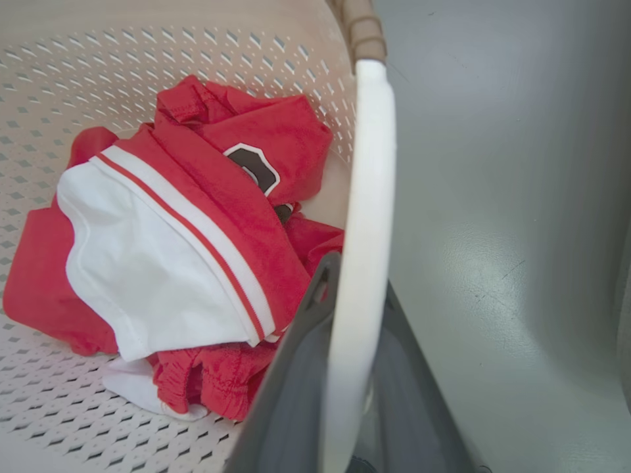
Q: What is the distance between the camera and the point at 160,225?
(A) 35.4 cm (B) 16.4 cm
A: B
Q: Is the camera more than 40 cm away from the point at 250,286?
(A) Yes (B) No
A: B
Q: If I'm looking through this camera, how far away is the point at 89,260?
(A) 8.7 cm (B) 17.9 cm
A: B
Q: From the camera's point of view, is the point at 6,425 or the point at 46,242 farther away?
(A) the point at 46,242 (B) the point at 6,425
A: A
